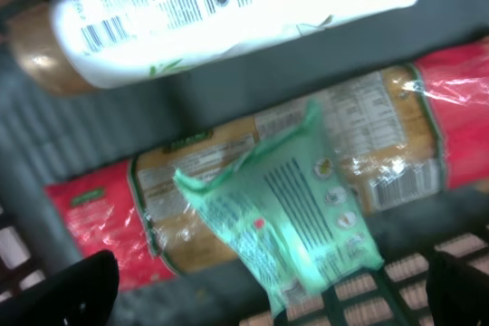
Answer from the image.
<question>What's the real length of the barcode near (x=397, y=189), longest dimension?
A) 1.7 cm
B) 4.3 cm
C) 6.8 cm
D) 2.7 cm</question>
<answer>B) 4.3 cm</answer>
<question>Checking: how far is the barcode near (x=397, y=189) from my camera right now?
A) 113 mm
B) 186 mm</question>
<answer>B) 186 mm</answer>
